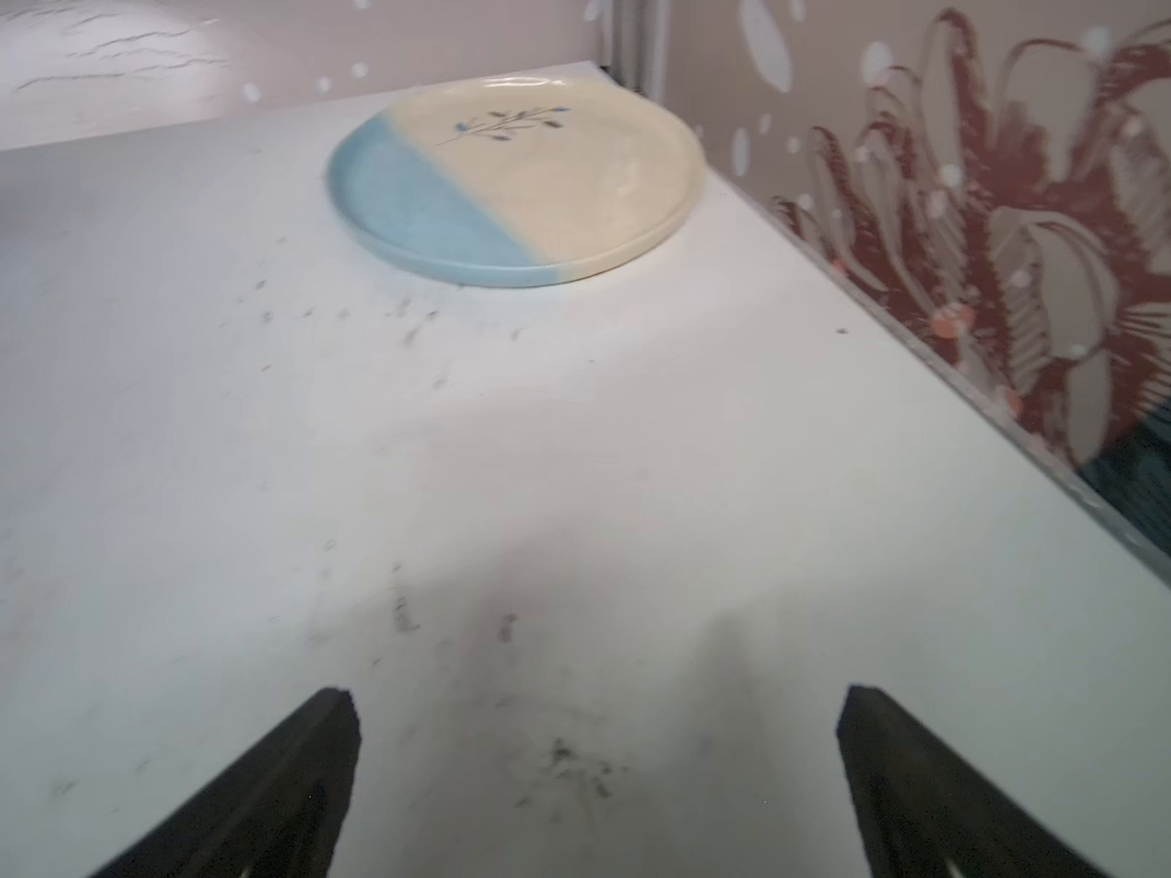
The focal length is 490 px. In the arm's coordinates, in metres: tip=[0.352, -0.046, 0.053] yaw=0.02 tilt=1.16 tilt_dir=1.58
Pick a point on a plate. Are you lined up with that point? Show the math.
Plate: pixel (515, 173)
Spot straight below the gripper: (595, 759)
Offset right in the image: about -0.051 m
Offset up in the image: about 0.278 m
Image right, in the arm's axes = (cos(yaw), sin(yaw)) = (cos(0.02), sin(0.02)) = (1.000, 0.020)
Image up, in the arm's axes = (-sin(yaw), cos(yaw)) = (-0.020, 1.000)
Move = offset right * image right + offset up * image up = -0.051 * (1.000, 0.020) + 0.278 * (-0.020, 1.000) = (-0.057, 0.277) m
New position = tip + move = (0.352, -0.046) + (-0.057, 0.277) = (0.295, 0.231) m
Distance to move = sqrt((-0.057)^2 + 0.277^2) = 0.283 m
Lined up (within 0.02 m)? 0.283 >= 0.02, so no
